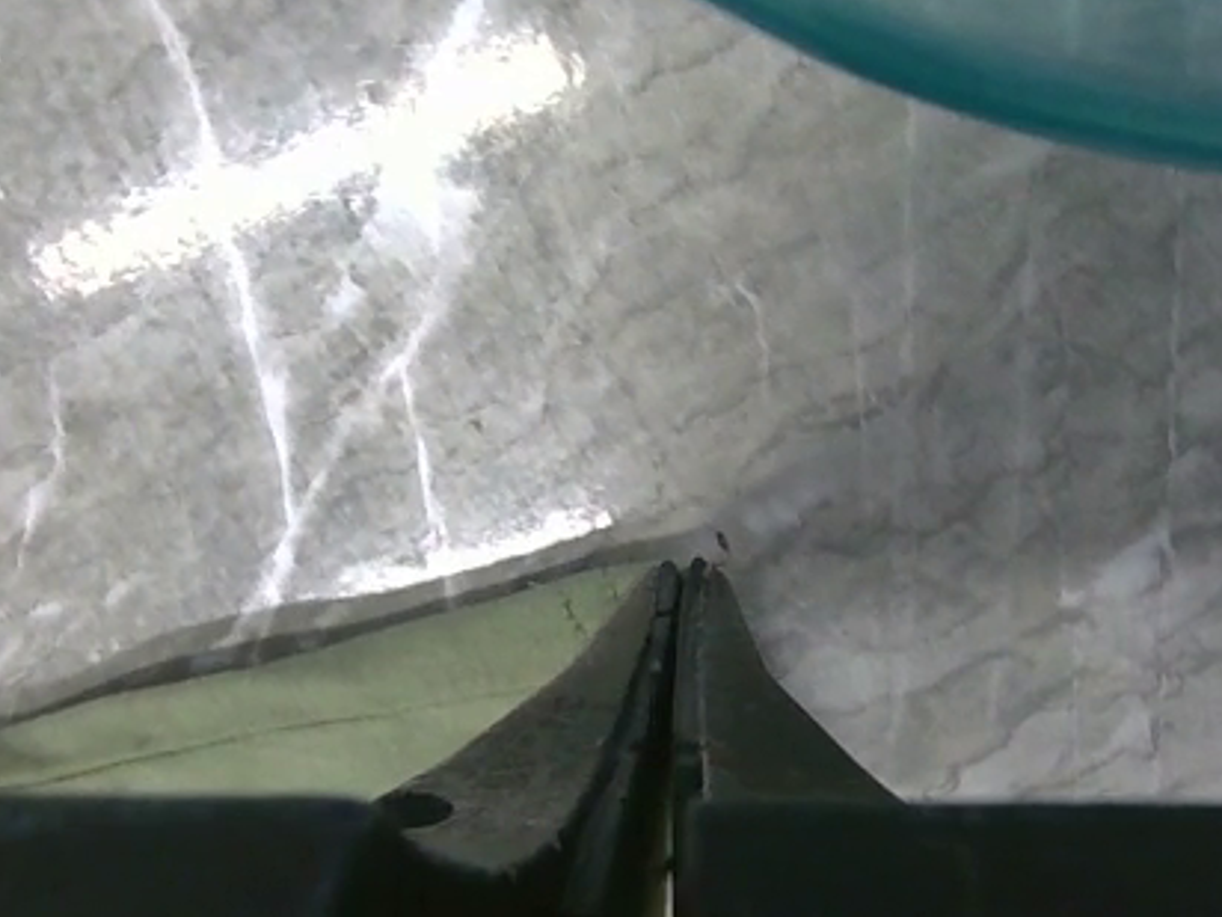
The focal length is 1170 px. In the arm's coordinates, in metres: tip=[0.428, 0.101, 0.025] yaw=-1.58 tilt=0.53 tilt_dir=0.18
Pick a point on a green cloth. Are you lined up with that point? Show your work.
Green cloth: pixel (360, 713)
Going straight down, the gripper lands at: (695, 555)
Error right in the picture ≈ -0.047 m
Error up in the picture ≈ -0.024 m
Picture right, in the arm's axes = (cos(yaw), sin(yaw)) = (cos(-1.58), sin(-1.58)) = (-0.009, -1.000)
Picture up, in the arm's axes = (-sin(yaw), cos(yaw)) = (1.000, -0.009)
Move = error right × picture right + error up × picture up = -0.047 × (-0.009, -1.000) + (-0.024) × (1.000, -0.009) = (-0.024, 0.047) m
Goal = tip + move = (0.428, 0.101) + (-0.024, 0.047) = (0.404, 0.148) m
Length of the move = √((-0.024)² + 0.047²) = 0.053 m
Lined up (within 0.02 m)? 0.053 ≥ 0.02, so no
